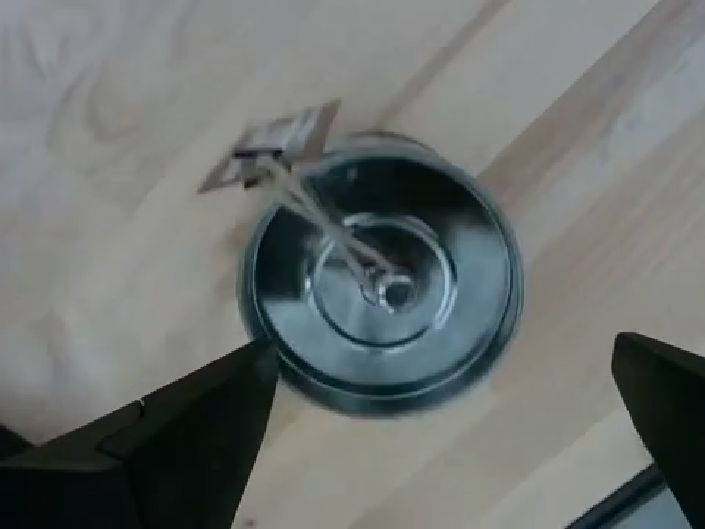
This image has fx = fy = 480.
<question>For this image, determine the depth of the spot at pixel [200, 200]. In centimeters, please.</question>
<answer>about 21.5 cm</answer>
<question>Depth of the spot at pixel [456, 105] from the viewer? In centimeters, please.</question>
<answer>about 19.7 cm</answer>
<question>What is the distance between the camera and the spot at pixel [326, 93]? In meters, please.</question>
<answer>about 0.198 m</answer>
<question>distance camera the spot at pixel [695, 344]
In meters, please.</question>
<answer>about 0.224 m</answer>
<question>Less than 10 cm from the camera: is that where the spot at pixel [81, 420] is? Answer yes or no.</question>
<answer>no</answer>
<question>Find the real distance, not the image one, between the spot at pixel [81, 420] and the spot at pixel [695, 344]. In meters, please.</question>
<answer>about 0.315 m</answer>
